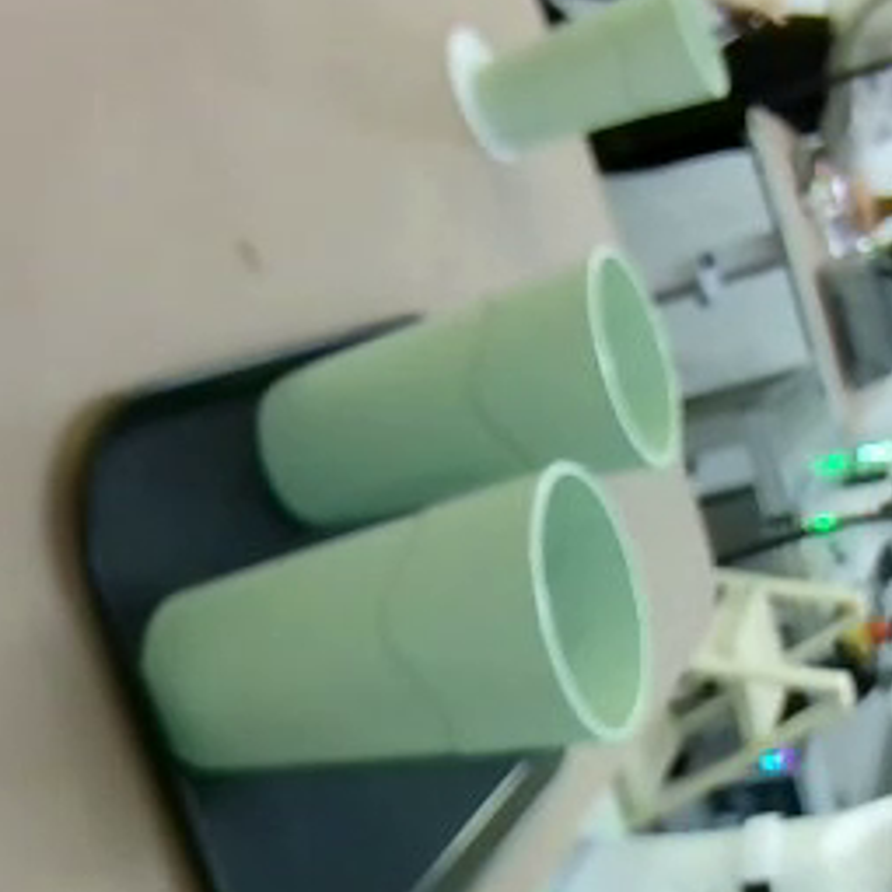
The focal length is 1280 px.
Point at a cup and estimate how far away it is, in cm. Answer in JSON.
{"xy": [470, 627], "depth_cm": 36.7}
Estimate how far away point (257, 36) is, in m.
0.595
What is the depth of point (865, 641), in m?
2.357
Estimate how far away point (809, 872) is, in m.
0.937
